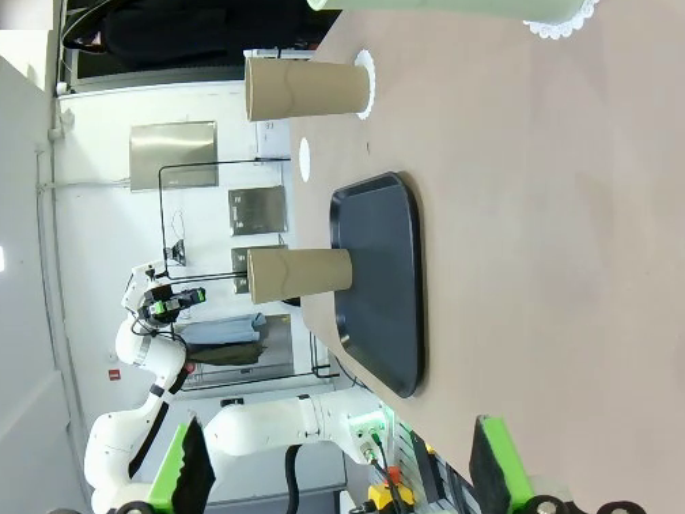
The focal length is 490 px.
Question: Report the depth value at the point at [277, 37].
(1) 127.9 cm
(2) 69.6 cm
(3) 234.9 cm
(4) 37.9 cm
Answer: 3

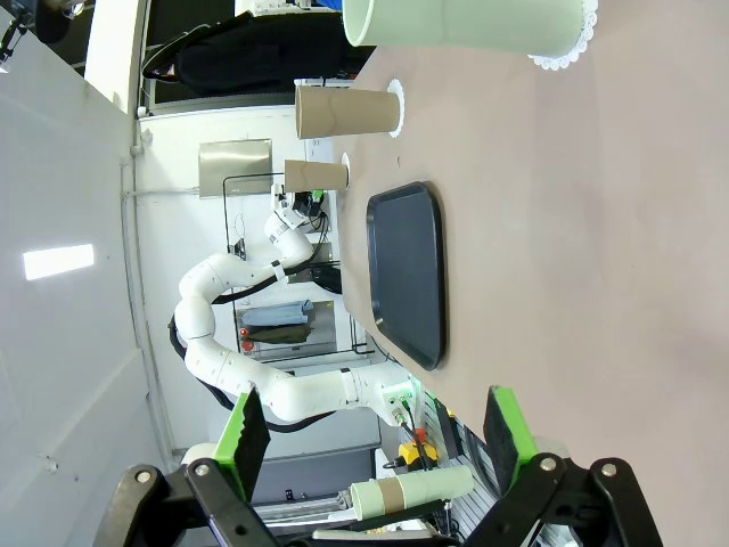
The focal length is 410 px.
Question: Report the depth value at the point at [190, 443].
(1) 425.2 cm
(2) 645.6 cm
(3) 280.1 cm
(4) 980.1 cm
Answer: 1

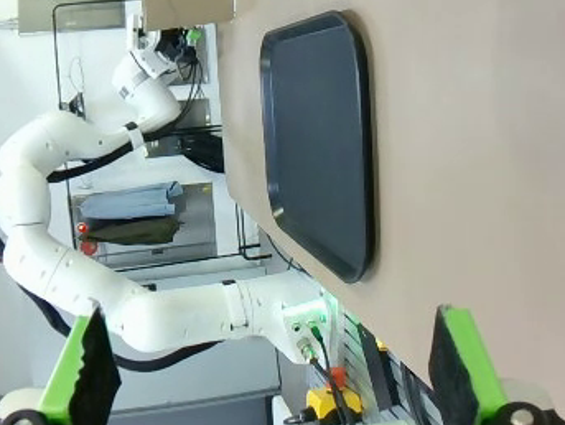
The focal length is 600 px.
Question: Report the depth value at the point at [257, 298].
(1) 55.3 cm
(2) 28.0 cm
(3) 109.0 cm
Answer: 3

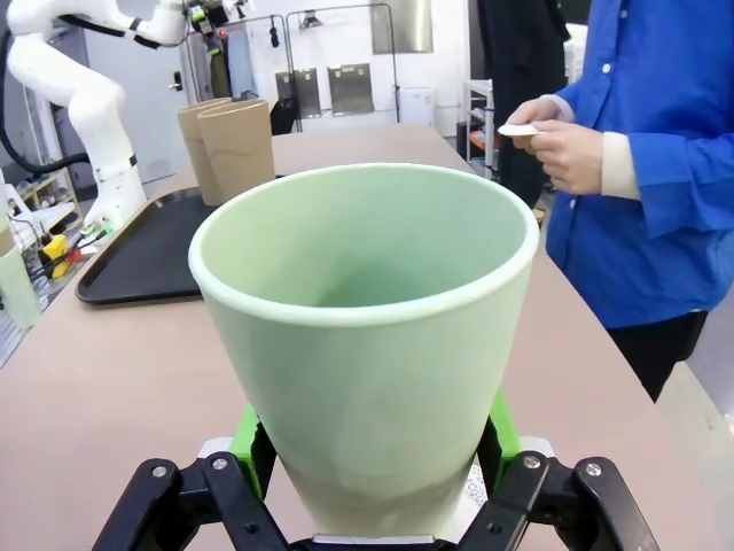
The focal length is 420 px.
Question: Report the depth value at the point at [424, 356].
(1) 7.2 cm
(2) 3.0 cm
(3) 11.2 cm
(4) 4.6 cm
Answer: 1

